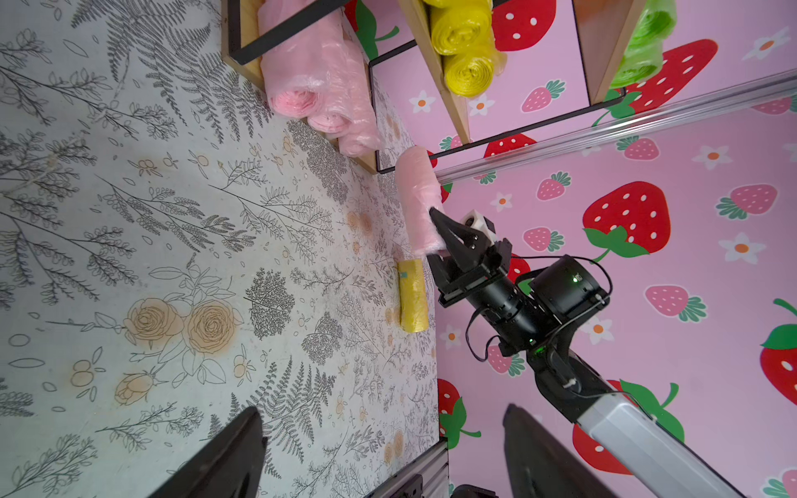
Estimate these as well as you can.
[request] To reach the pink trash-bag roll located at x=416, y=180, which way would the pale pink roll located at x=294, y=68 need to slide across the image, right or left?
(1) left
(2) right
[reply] (2)
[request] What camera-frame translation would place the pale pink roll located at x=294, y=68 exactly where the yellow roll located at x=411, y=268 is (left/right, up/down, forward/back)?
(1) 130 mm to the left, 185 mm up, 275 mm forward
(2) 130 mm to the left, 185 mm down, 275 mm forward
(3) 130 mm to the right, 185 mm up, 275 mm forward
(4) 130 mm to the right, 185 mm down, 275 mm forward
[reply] (4)
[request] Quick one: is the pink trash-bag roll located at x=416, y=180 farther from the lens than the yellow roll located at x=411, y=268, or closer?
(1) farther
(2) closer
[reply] (2)
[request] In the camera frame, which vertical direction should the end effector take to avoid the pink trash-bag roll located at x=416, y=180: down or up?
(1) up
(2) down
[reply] (2)
